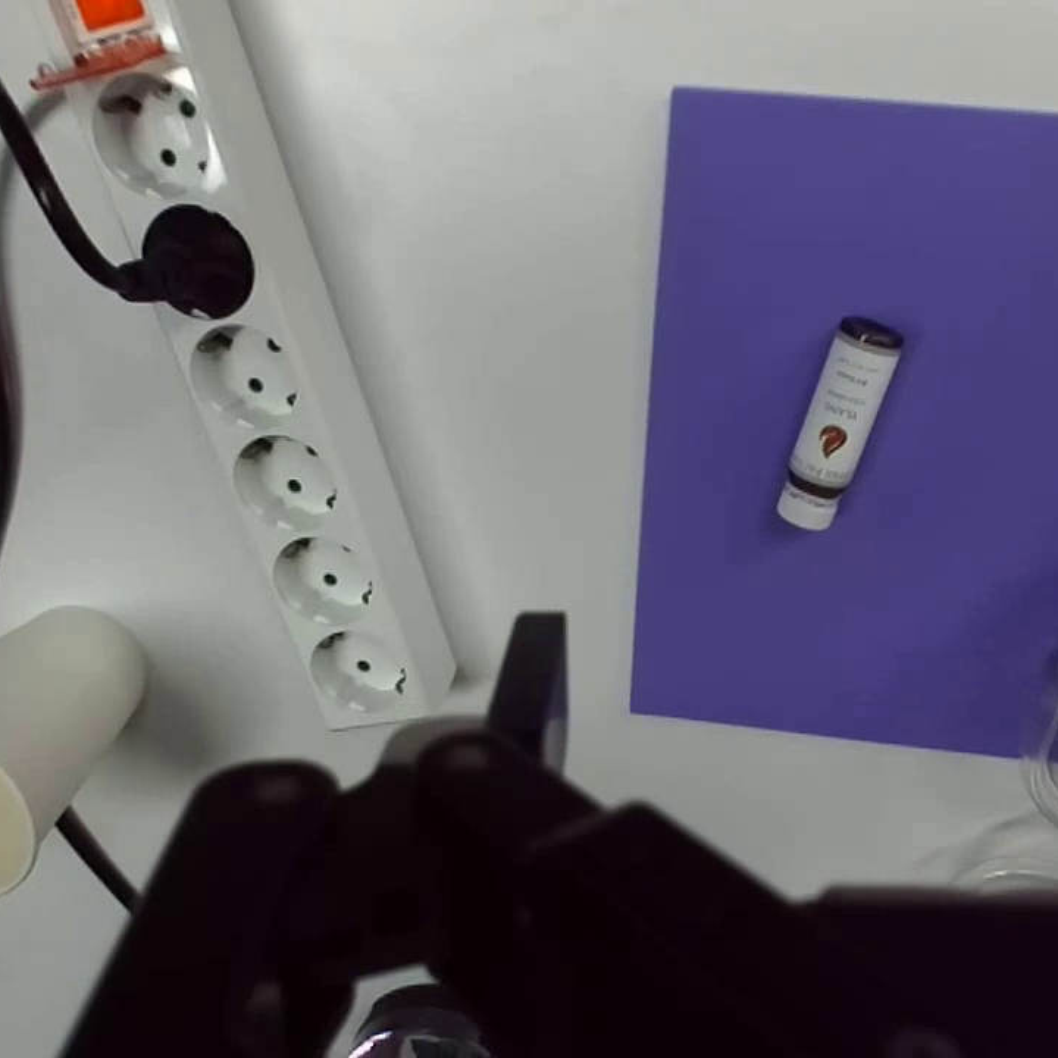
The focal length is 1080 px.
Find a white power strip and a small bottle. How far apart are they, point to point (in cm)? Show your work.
White power strip: at (174, 115), depth ≈ 36.8 cm
Small bottle: at (866, 347), depth ≈ 37.6 cm
Difference in the image plane ≈ 25.0 cm
Depth difference = 37.6 - 36.8 = 0.8 cm
Straight-line distance = √(difference in the image plane² + depth difference²) = √(25.0² + 0.8²) = 25.0 cm
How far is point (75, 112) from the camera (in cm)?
35.8
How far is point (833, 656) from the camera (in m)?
0.455
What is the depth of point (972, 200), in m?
0.374
